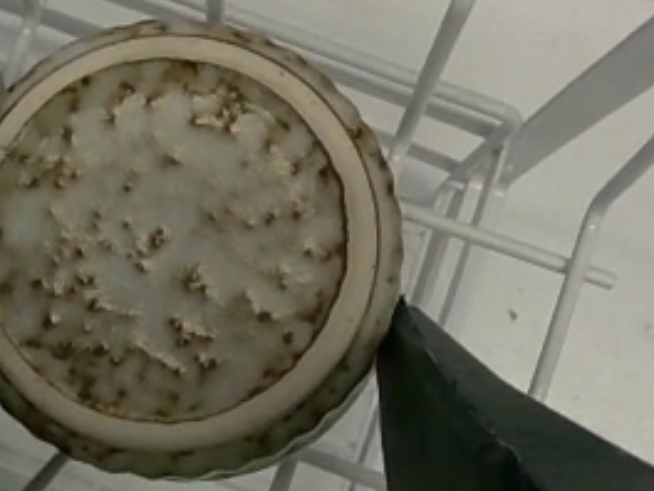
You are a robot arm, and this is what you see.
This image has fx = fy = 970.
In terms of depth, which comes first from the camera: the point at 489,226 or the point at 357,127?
The point at 357,127.
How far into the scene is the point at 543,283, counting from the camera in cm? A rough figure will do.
~40 centimetres.
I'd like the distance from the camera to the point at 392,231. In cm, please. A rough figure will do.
~14 centimetres.
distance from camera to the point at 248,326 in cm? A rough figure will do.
~14 centimetres.
